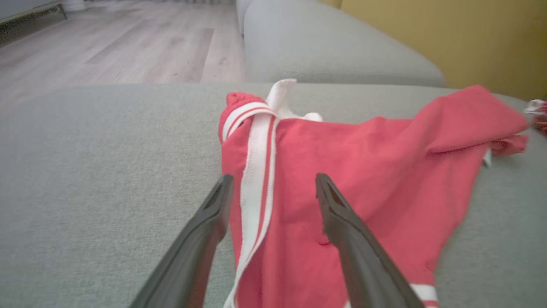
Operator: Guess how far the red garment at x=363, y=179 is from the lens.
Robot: 5.9 in.
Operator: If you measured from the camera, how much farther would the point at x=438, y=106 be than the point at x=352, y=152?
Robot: 2.3 in.
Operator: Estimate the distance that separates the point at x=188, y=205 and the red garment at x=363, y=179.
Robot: 5.4 in.
